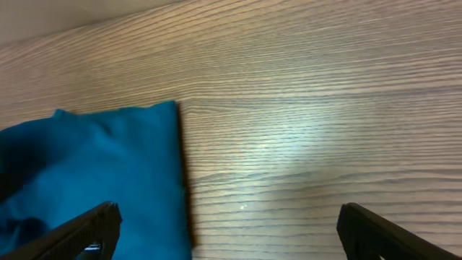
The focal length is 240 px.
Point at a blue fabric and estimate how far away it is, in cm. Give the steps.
Location: (92, 159)
Edges: (24, 180), (182, 180)
Size in pixels = 182 - 24 = 158 px
Actual size ≈ 21.6 cm
Distance = focal length × actual size / size in pixels = 240 × 21.6 / 158 = 32.8 cm
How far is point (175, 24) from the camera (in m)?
0.35
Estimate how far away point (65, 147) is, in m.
0.32
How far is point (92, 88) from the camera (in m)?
0.38
